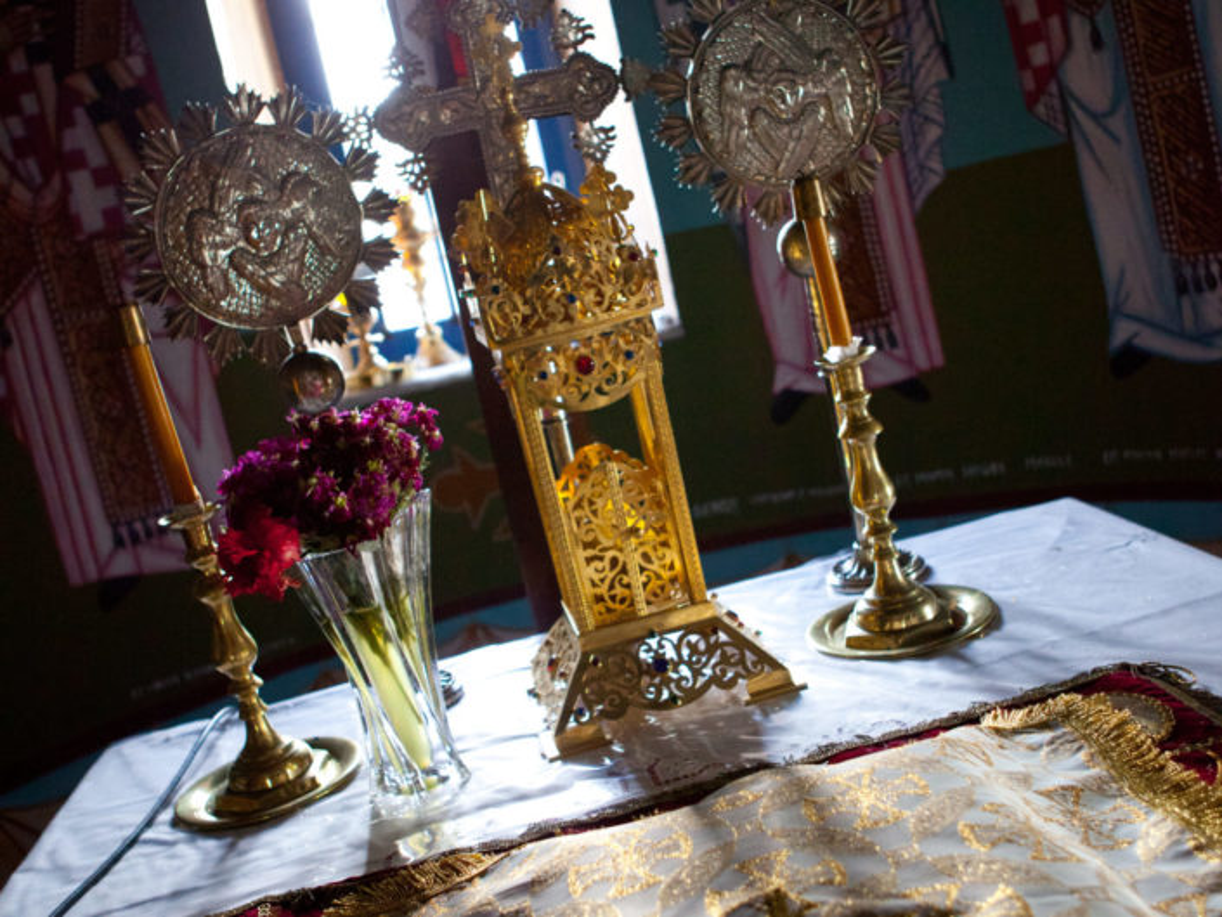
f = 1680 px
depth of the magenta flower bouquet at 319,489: 117.9 centimeters.
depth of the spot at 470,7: 137.3 centimeters.
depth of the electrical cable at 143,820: 131.3 centimeters.
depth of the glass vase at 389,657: 122.7 centimeters.
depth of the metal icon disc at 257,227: 134.0 centimeters.
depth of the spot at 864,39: 132.1 centimeters.
